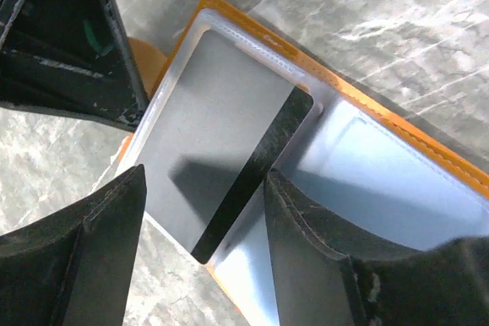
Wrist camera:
Camera's view: is rightward or leftward the way to push the pale blue pocket seen at (393,183) so it ends up touching the grey credit card seen at (215,133)?
leftward
Trading the positions of the pale blue pocket seen at (393,183) and the grey credit card seen at (215,133), which of them, the pale blue pocket seen at (393,183) or the grey credit card seen at (215,133), moves to the left?
the pale blue pocket
